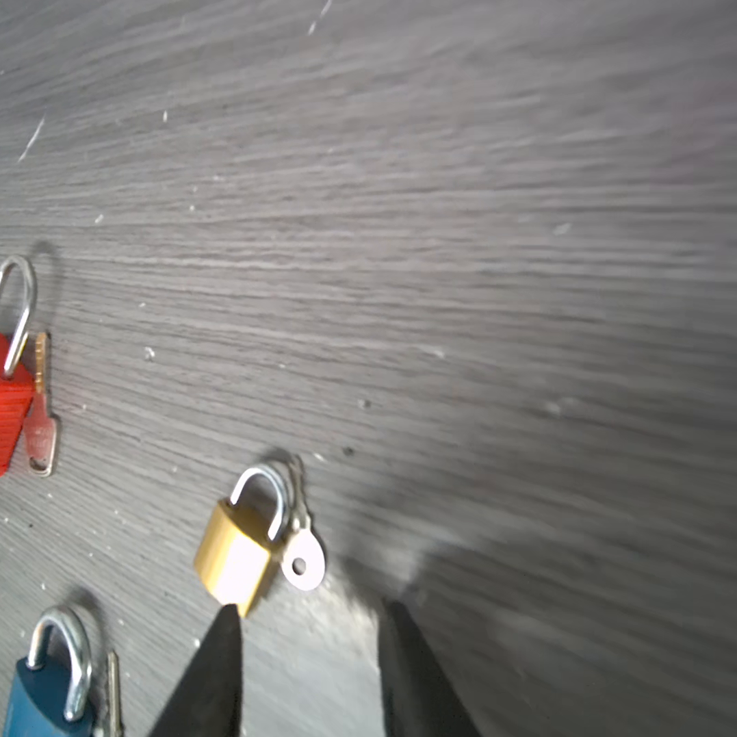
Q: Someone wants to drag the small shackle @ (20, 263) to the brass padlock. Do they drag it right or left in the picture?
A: Right
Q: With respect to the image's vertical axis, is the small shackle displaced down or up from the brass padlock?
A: Up
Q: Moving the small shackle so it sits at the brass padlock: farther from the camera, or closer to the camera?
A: Closer
